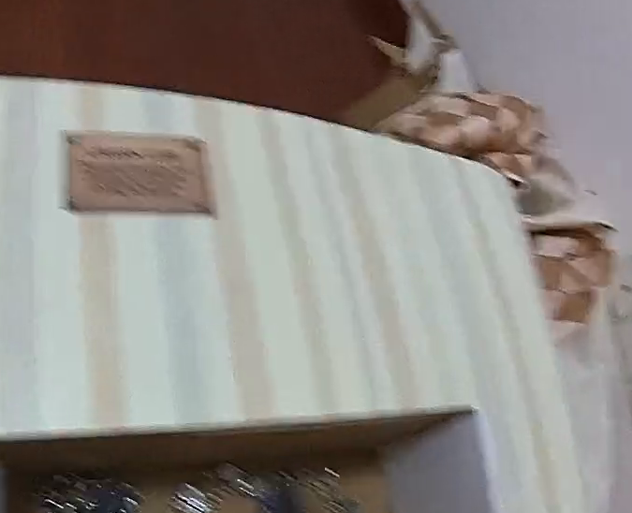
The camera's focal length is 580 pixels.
From where the picture was taken, point (560, 87) is about 89.2 centimeters away.
From where the picture was taken, point (371, 228) is about 32.8 centimeters away.
From where the picture was taken, point (24, 244) is about 23.2 centimeters away.
From where the picture was taken, point (38, 219) is about 24.0 centimeters away.
From where the picture was taken, point (255, 136) is about 32.3 centimeters away.
From where the picture was taken, point (334, 139) is about 35.2 centimeters away.
The estimated depth of point (170, 343) from the camera is 24.1 centimeters.
